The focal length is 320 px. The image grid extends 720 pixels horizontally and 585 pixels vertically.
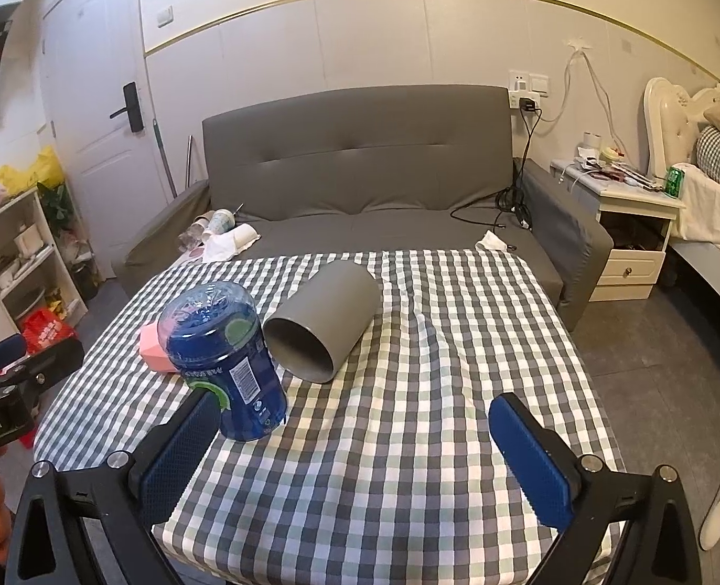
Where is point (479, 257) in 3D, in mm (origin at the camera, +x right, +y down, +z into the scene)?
(158, -47, 407)

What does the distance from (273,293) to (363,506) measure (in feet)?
0.90

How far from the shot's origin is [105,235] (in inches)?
58.38

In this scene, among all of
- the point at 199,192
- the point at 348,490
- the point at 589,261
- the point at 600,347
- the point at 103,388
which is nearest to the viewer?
the point at 348,490

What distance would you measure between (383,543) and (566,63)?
4.841 feet

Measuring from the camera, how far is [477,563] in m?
0.13

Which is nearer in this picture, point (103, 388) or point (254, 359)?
point (254, 359)

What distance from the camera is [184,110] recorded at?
1.08m

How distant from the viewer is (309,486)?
0.620ft

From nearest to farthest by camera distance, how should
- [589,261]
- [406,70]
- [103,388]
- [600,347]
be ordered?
[103,388], [589,261], [600,347], [406,70]

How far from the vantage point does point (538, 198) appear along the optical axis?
0.85 m

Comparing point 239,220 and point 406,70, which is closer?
point 406,70

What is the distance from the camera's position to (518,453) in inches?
3.13

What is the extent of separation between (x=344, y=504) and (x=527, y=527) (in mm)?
123

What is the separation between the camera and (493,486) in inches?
6.92

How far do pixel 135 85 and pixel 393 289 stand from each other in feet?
5.11

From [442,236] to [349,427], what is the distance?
0.77 meters

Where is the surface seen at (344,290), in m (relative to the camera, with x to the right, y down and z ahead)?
(-0.013, -0.002, 0.273)

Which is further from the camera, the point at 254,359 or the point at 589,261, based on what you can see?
the point at 589,261

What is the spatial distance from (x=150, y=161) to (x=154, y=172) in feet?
0.20

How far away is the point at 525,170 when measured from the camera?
93.6 cm

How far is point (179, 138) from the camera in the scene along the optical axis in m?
1.15

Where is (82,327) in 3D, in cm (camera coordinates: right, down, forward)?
(-150.3, 18.3, 126.6)
